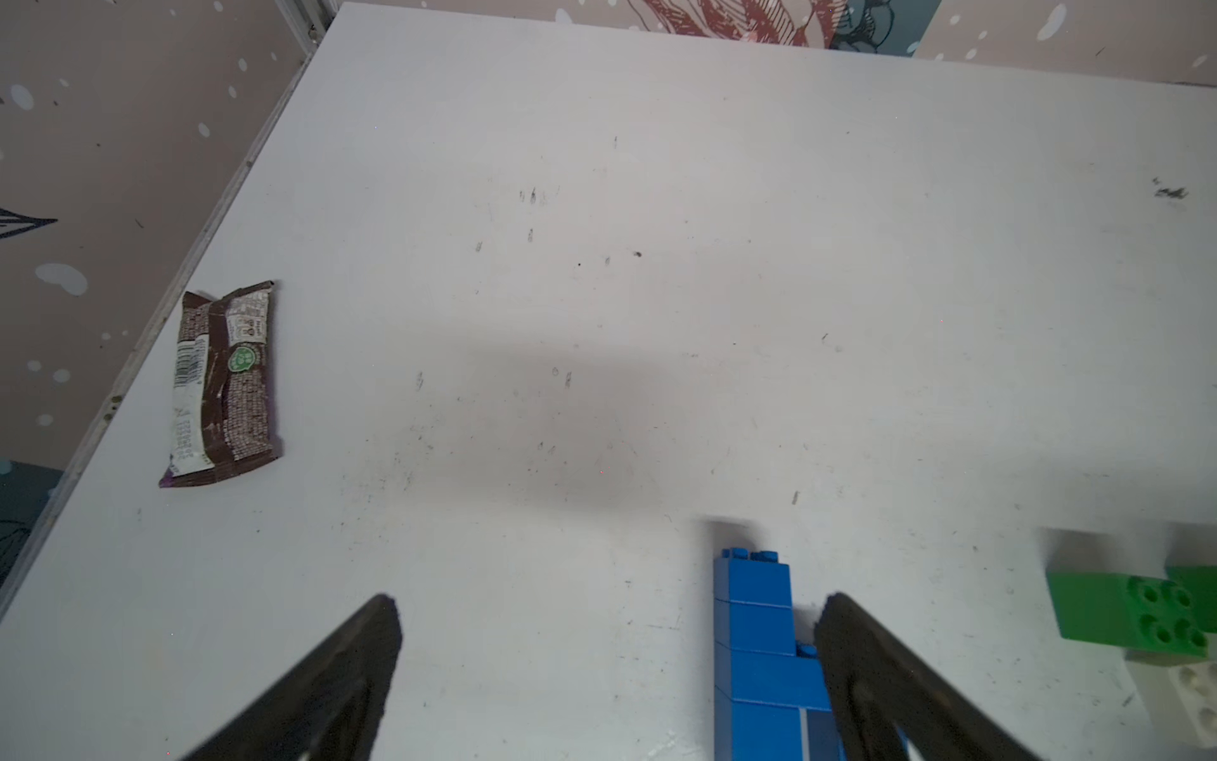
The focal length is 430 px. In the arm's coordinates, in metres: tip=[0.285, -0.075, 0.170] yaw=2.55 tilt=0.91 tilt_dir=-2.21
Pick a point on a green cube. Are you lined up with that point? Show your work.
Green cube: at (1113, 609)
Where the gripper would land if lowered vertically: (590, 597)
Gap right in the picture ≈ 0.263 m
Gap up in the picture ≈ -0.006 m
Picture right, in the arm's axes = (cos(yaw), sin(yaw)) = (cos(2.55), sin(2.55)) = (-0.830, 0.558)
Picture up, in the arm's axes = (-sin(yaw), cos(yaw)) = (-0.558, -0.830)
Move = gap right × picture right + gap up × picture up = 0.263 × (-0.830, 0.558) + (-0.006) × (-0.558, -0.830) = (-0.215, 0.152) m
New position = tip + move = (0.285, -0.075) + (-0.215, 0.152) = (0.070, 0.077) m
Distance to move = √((-0.215)² + 0.152²) = 0.263 m
Lined up (within 0.02 m)? 0.263 ≥ 0.02, so no
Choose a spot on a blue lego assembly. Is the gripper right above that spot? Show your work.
Blue lego assembly: at (771, 690)
Where the gripper would land if lowered vertically: (590, 597)
Gap right in the picture ≈ 0.083 m
Gap up in the picture ≈ -0.037 m
Picture right, in the arm's axes = (cos(yaw), sin(yaw)) = (cos(2.55), sin(2.55)) = (-0.830, 0.558)
Picture up, in the arm's axes = (-sin(yaw), cos(yaw)) = (-0.558, -0.830)
Move = gap right × picture right + gap up × picture up = 0.083 × (-0.830, 0.558) + (-0.037) × (-0.558, -0.830) = (-0.048, 0.077) m
New position = tip + move = (0.285, -0.075) + (-0.048, 0.077) = (0.237, 0.002) m
Distance to move = √((-0.048)² + 0.077²) = 0.091 m
Lined up (within 0.02 m)? 0.091 ≥ 0.02, so no
